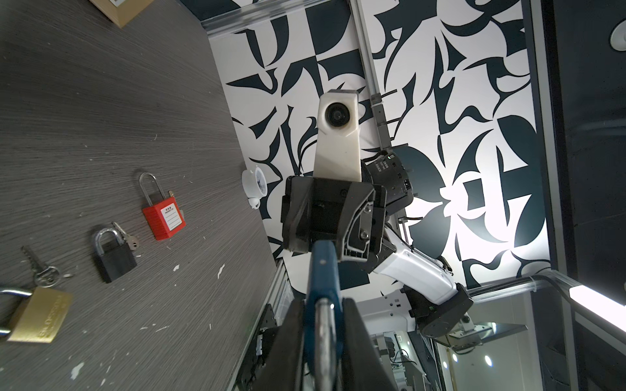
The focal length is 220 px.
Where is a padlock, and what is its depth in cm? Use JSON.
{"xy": [164, 216], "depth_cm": 29.7}
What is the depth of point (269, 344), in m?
0.47
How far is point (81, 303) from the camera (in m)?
0.20
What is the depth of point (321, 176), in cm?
22.1
